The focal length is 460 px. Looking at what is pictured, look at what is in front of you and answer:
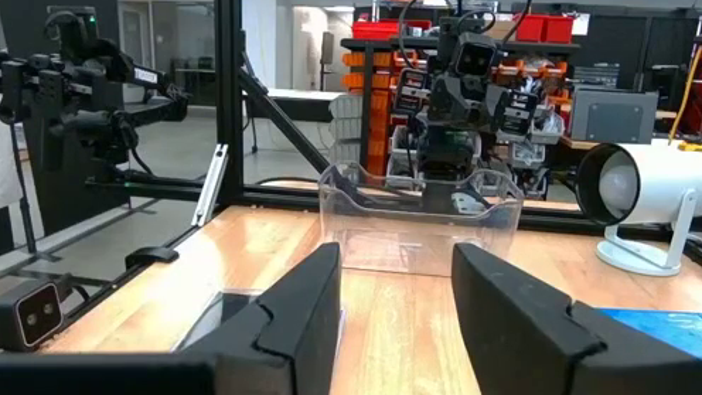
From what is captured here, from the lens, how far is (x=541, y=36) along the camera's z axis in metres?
2.021

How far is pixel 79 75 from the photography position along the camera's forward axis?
2.323 ft

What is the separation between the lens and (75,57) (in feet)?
2.462

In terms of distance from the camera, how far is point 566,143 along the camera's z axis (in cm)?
212.0

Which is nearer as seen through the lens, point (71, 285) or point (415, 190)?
point (71, 285)

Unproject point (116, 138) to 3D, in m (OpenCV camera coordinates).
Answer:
(-0.406, -0.103, 0.791)

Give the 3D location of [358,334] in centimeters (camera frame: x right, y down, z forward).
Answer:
(0.8, 12.9, 43.5)

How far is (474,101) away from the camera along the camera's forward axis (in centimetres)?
55.3

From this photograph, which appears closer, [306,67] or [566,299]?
[566,299]

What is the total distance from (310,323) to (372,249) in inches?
19.44

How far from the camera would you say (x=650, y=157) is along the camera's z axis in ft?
1.797

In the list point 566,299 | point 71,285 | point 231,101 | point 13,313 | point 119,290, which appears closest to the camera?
point 566,299

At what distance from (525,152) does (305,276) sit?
2224 millimetres

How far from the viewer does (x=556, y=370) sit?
0.208 ft

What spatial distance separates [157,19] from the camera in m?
4.707

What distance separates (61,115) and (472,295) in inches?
29.61

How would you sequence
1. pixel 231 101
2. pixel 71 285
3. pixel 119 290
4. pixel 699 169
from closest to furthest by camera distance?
pixel 71 285
pixel 119 290
pixel 699 169
pixel 231 101

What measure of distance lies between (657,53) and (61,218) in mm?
4668

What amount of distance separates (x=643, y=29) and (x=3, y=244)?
4.812 meters

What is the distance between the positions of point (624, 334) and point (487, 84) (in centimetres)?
54.3

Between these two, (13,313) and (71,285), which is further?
(71,285)

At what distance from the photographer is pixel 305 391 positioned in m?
0.067

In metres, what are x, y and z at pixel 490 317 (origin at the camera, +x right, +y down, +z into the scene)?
(0.026, 0.022, 0.085)
